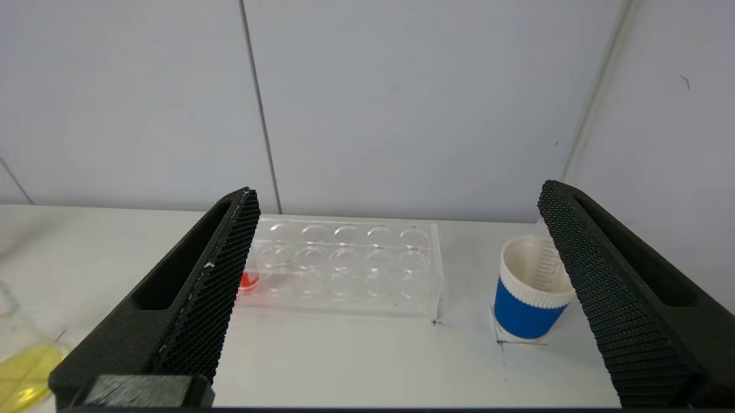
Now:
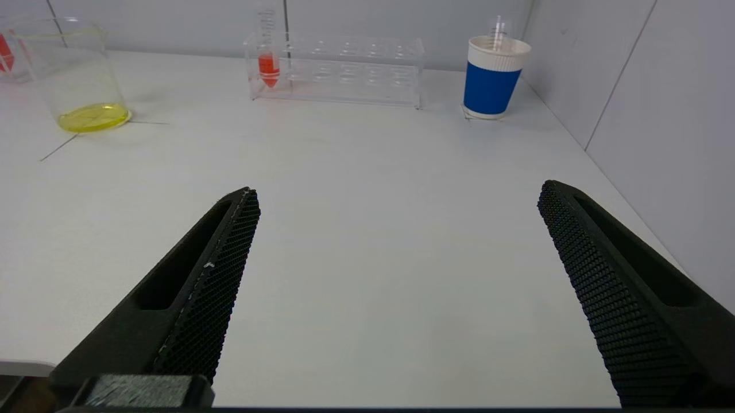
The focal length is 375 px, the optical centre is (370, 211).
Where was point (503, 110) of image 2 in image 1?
[543, 334]
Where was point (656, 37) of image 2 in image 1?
out of view
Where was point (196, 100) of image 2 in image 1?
hidden
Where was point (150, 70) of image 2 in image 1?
[114, 245]
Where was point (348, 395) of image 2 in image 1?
out of view
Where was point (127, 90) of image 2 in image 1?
[78, 295]
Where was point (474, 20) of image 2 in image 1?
[502, 167]
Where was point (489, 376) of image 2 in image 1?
out of view
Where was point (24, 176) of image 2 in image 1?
out of view
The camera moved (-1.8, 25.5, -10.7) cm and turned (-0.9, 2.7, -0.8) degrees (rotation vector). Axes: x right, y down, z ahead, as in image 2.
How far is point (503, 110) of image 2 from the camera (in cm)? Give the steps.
Match in image 1: (543, 334)
Lens distortion: small
With the camera's turn undone = (543, 334) rotated by (0.9, -2.7, 0.8) degrees = (520, 327)
Disparity in y = 327 - 110 = 217 px
Pixels from centre = 327 - 211 = 116 px
Depth = (focal length * move down - pixels from centre * move ahead) / disparity = (375 * 25.5 - 116 * (-10.7)) / 217 = (9562.5 - (-1241.2)) / 217 = 10803.7 / 217 = 49.8 cm
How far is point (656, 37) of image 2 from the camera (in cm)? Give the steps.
Match in image 1: out of view, so can't triangulate
Depth by eye ≈ 34.6 cm
